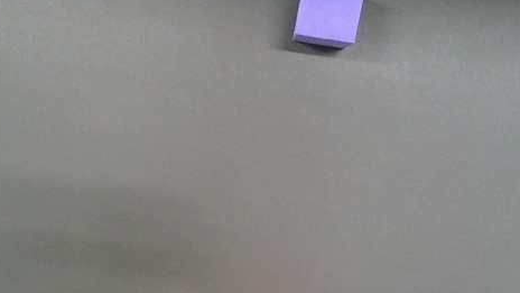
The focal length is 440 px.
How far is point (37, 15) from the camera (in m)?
0.515
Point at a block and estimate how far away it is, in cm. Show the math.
Pixel: (332, 0)
Opposite edges: (299, 5), (360, 15)
Span in pixels = sqrt((360 - 299)^2 + (15 - 5)^2) = 62 px
Real span: about 6.2 cm
Depth = focal length * real span / span in pixels = 440 * 6.2 / 62 = 44.0 cm
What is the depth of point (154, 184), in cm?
55.6
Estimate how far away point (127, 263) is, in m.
0.587
